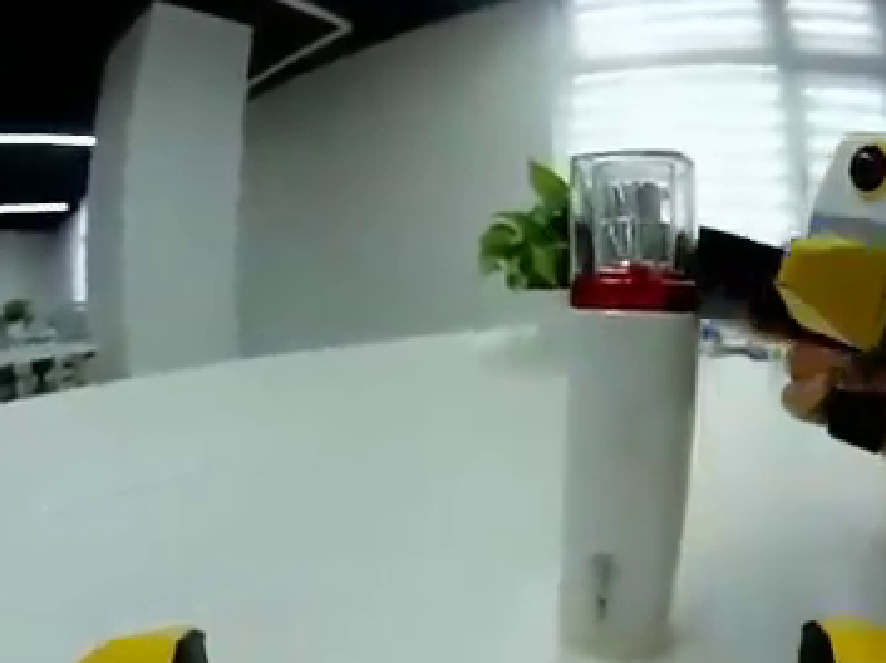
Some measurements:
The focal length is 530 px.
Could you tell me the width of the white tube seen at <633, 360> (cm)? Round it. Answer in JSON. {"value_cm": 4}
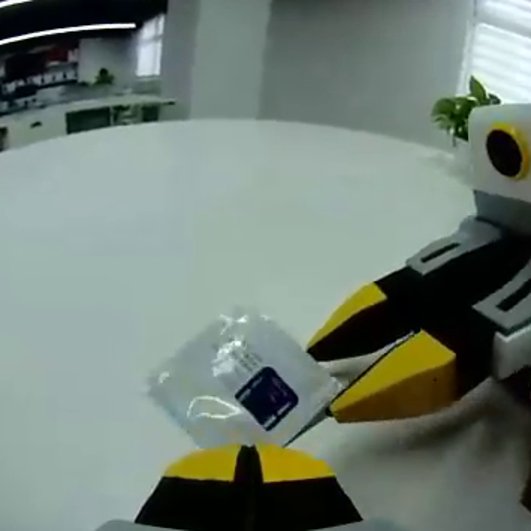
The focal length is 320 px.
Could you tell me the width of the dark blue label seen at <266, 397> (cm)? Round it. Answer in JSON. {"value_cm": 2}
